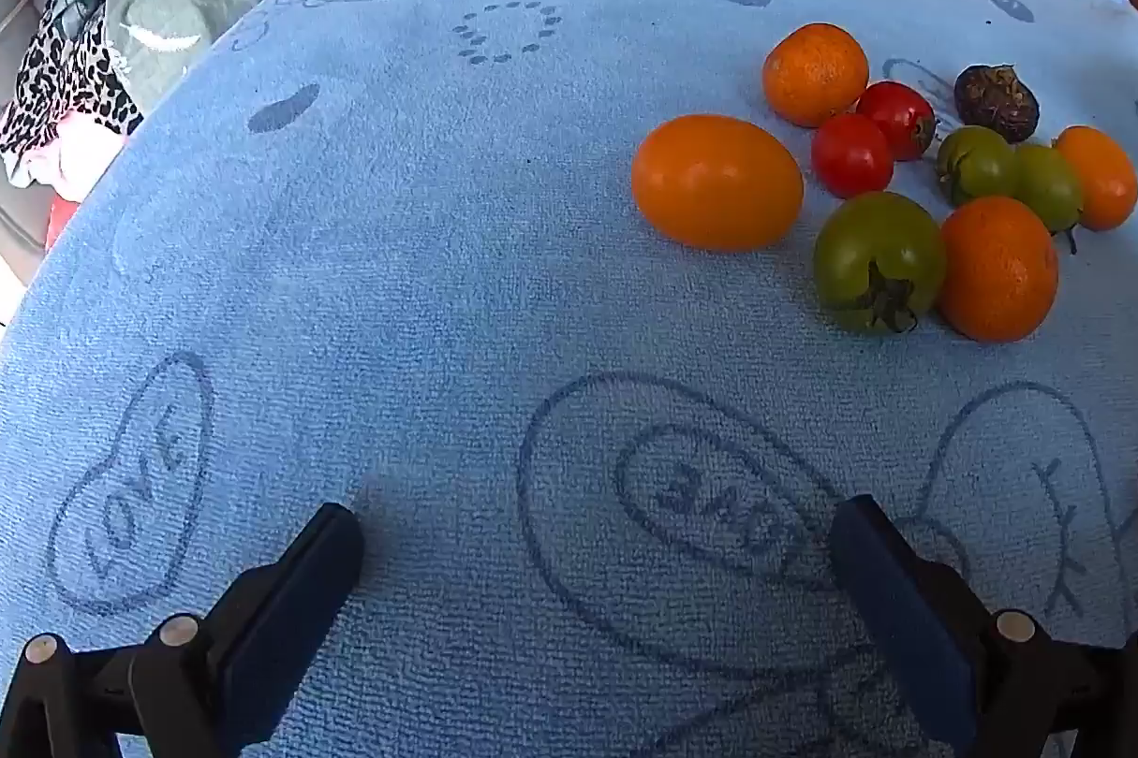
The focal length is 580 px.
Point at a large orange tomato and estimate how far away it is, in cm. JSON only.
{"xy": [713, 179], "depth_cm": 13.0}
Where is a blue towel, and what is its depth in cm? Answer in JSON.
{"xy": [369, 271], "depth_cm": 15.1}
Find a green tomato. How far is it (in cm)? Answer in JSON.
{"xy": [879, 255], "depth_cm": 11.5}
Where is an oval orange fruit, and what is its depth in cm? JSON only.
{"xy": [817, 68], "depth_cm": 16.3}
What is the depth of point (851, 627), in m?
0.096
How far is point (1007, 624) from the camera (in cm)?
6.1
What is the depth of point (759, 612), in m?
0.100
